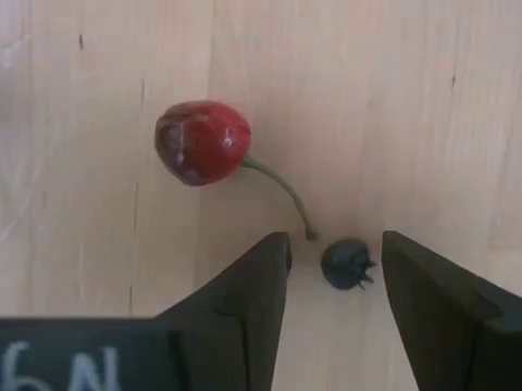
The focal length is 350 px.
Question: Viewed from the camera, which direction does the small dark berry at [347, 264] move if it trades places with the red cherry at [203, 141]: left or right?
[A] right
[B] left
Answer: B

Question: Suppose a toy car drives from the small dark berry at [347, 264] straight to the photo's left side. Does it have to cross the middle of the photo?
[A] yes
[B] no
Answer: A

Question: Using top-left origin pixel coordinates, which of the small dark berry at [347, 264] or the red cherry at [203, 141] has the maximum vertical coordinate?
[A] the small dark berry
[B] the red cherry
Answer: A

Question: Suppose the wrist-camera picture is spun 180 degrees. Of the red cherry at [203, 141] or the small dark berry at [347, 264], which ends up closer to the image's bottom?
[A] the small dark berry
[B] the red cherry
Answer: B

